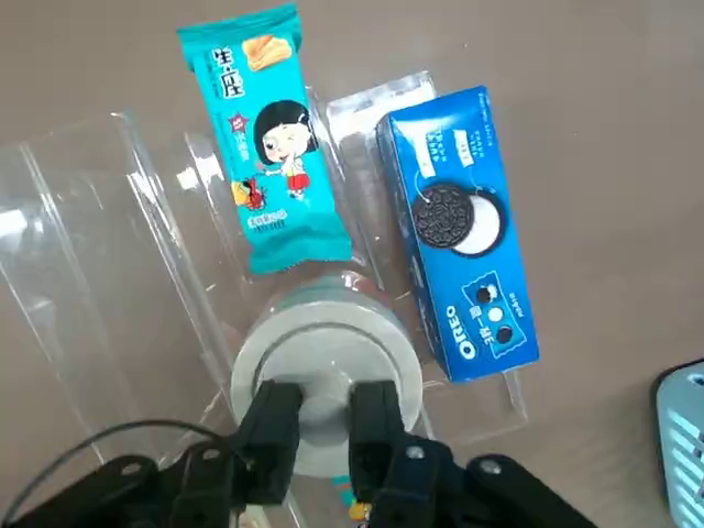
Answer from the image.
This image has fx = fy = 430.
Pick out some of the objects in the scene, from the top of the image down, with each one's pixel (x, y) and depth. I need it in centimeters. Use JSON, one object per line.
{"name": "teal snack packet", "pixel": [246, 68], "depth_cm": 19.5}
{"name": "blue Oreo box", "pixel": [443, 167], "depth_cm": 24.9}
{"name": "clear plastic tray", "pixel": [121, 253], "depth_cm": 32.3}

